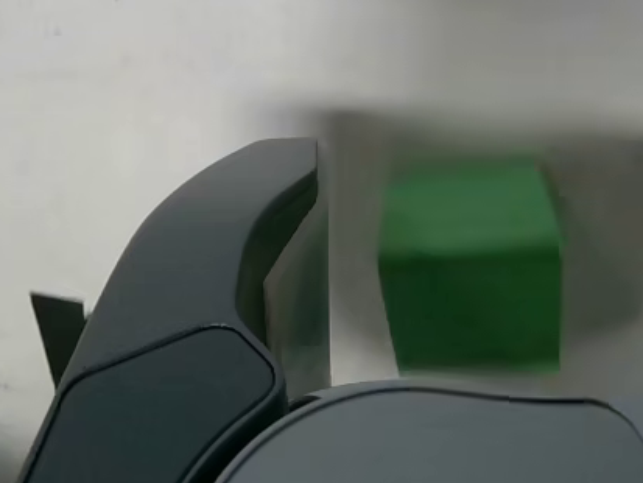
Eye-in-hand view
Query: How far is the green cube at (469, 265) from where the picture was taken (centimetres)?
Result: 12.6
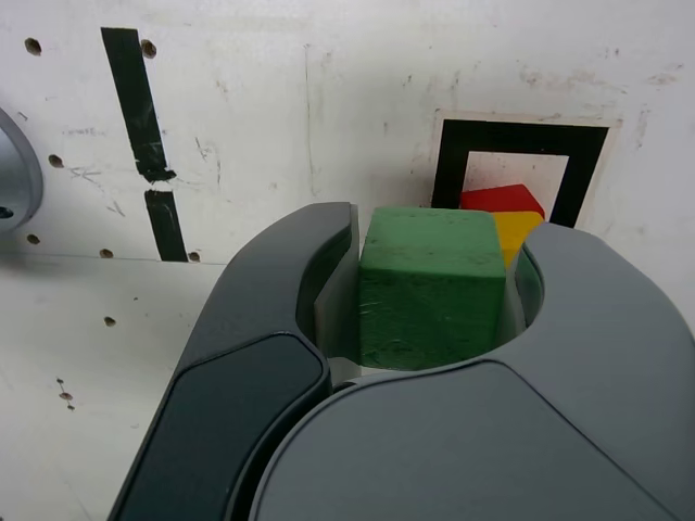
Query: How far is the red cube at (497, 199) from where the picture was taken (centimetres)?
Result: 25.8
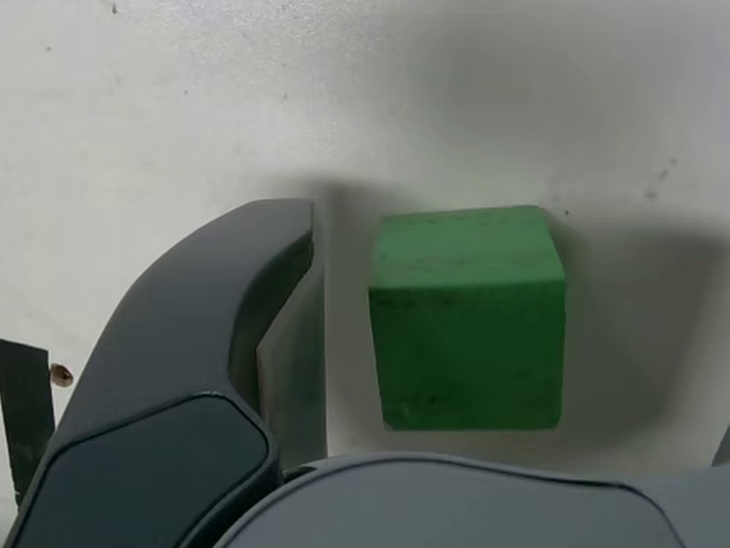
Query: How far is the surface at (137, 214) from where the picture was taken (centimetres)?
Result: 17.1
